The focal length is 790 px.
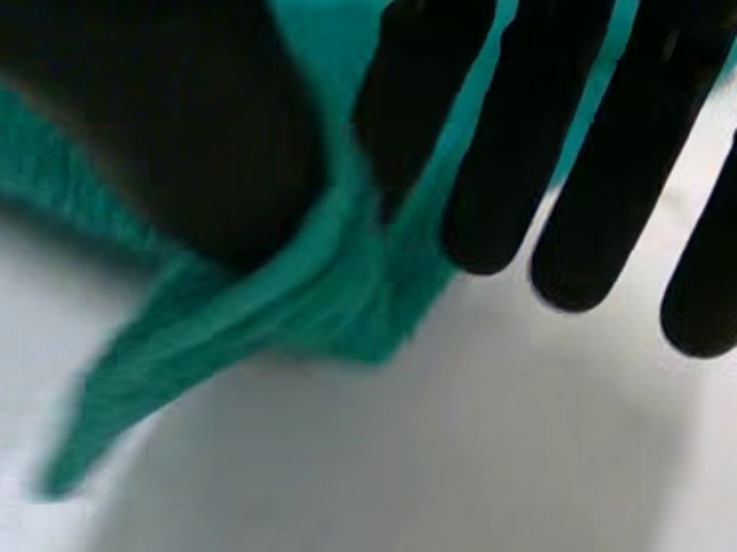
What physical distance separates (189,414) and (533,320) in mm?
91

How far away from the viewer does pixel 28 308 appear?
0.541 ft

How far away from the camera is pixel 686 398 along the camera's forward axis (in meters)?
0.192

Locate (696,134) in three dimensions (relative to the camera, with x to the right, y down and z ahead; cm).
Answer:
(13.9, -6.0, 32.3)

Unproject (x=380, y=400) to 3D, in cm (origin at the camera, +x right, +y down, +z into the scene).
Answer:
(0.3, 2.7, 16.8)

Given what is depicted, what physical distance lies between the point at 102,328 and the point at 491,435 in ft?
0.275

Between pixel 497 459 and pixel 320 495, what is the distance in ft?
0.131

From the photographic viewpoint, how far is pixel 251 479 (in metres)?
0.146

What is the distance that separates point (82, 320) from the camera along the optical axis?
166 millimetres

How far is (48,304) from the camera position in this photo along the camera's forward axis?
0.167 metres

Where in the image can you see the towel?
(328, 276)

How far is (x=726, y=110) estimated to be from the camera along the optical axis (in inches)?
14.00

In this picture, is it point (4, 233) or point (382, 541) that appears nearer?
point (382, 541)

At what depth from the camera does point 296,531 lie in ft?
0.460

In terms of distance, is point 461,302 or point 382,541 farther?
point 461,302

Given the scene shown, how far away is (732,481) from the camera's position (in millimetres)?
173
